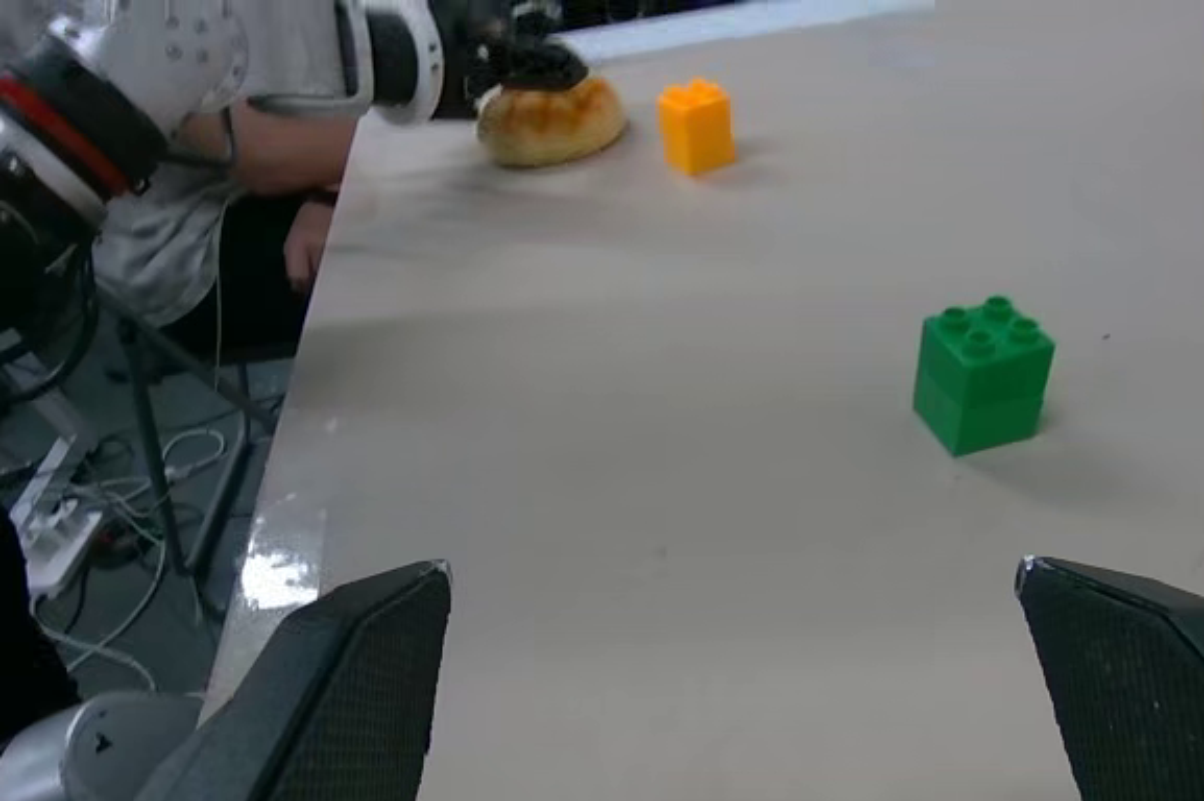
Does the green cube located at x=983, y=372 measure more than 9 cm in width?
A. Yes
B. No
B
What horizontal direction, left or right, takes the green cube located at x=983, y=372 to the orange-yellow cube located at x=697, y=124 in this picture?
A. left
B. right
A
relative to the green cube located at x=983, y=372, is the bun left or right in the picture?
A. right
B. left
B
